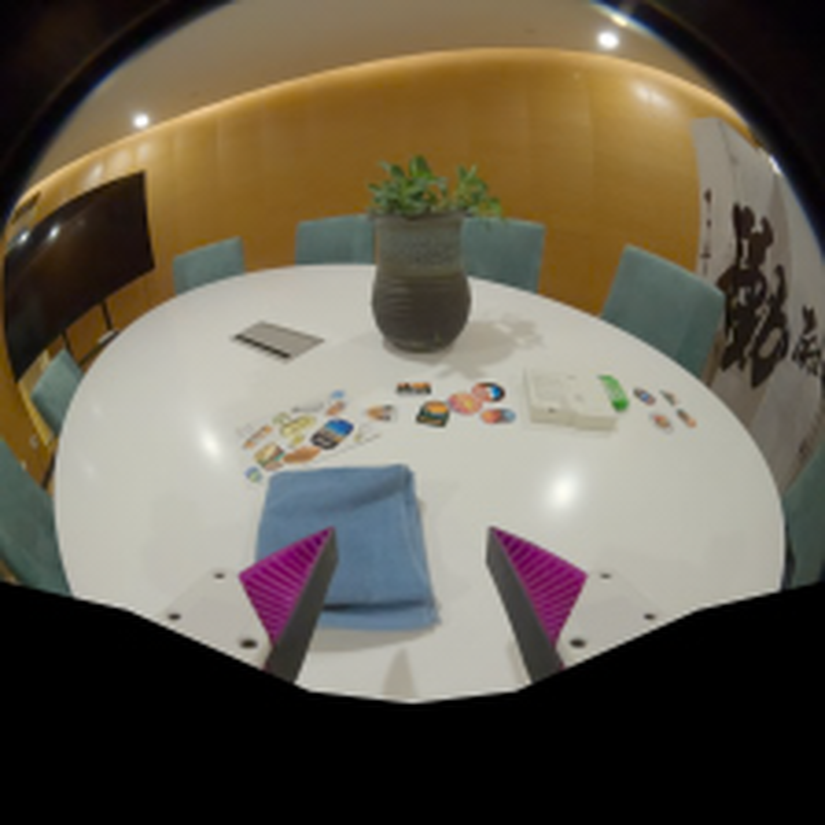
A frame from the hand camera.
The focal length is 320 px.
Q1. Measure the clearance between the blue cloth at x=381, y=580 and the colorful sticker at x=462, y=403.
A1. 18.3 cm

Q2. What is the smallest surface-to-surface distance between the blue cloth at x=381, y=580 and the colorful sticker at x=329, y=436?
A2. 9.9 cm

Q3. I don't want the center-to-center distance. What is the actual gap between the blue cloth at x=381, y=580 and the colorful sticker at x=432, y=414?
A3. 13.6 cm

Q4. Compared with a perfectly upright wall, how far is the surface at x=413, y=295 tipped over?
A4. 15°

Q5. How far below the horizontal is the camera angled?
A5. 39°

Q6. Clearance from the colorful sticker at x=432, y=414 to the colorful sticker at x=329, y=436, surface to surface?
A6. 9.8 cm

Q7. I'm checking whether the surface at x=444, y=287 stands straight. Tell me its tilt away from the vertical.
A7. 15°

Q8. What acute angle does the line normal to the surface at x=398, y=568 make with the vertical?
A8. 6°

